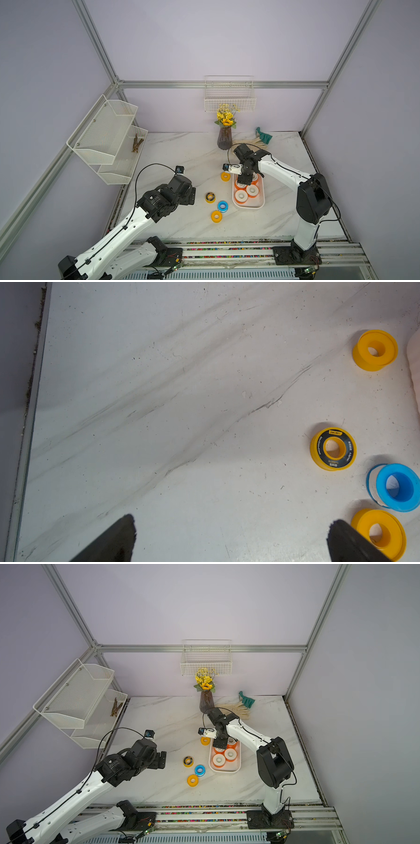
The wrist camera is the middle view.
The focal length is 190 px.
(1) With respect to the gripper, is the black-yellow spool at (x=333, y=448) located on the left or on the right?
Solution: right
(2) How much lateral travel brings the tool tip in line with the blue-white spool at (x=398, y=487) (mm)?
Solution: That's 213 mm right.
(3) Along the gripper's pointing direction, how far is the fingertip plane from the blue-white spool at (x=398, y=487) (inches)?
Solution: Looks like 5.1 in.
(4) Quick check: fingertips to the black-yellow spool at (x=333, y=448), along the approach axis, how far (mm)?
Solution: 164 mm from the fingertips.
